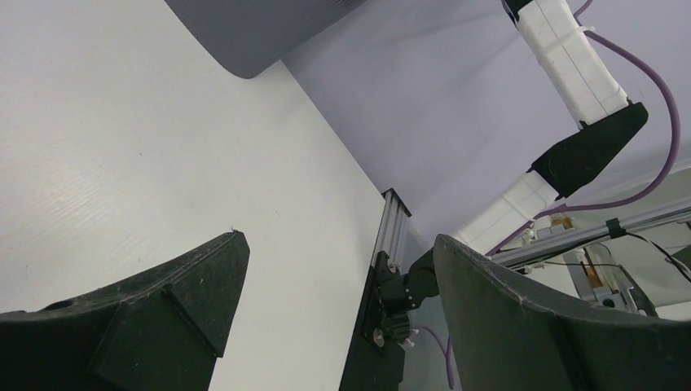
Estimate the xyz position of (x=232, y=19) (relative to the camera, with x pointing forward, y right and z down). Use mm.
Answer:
(487, -163, -251)

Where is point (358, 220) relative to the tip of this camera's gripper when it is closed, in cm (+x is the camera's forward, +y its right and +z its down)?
(54.4, 2.2, 2.4)

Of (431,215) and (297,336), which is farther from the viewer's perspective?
(431,215)

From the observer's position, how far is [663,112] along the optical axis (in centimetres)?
66.8

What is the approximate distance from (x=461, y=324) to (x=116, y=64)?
45.2cm

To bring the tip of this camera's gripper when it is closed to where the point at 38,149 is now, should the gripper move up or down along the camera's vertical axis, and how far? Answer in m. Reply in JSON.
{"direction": "up", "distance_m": 0.060}

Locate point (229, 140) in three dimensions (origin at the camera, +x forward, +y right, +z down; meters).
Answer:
(0.489, -0.168, -0.082)

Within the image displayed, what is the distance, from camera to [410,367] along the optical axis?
637 millimetres

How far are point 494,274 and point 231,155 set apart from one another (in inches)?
17.45

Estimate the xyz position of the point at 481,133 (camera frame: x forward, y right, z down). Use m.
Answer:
(0.746, 0.278, -0.139)

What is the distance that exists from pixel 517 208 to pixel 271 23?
439 millimetres

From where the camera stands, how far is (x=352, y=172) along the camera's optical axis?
75.0 cm

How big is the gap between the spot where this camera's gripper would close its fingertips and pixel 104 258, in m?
0.27

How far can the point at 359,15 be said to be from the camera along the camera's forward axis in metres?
0.66

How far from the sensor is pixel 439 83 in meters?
0.70

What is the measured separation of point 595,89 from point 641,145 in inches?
15.50

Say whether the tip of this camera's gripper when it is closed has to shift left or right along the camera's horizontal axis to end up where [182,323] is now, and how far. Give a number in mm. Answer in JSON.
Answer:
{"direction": "left", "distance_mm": 40}

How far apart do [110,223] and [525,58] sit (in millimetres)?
696

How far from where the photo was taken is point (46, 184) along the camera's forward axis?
11.58 inches

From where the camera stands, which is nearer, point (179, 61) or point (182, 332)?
point (182, 332)

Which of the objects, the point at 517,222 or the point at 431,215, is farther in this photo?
the point at 431,215

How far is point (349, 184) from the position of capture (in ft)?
2.37

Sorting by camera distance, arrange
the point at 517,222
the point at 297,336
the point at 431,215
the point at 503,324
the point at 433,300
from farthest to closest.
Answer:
the point at 431,215 → the point at 433,300 → the point at 517,222 → the point at 297,336 → the point at 503,324

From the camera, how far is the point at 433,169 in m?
0.82

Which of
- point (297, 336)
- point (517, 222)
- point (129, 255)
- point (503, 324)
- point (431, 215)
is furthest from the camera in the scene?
point (431, 215)

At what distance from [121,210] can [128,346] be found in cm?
31.7

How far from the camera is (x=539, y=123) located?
0.71 m
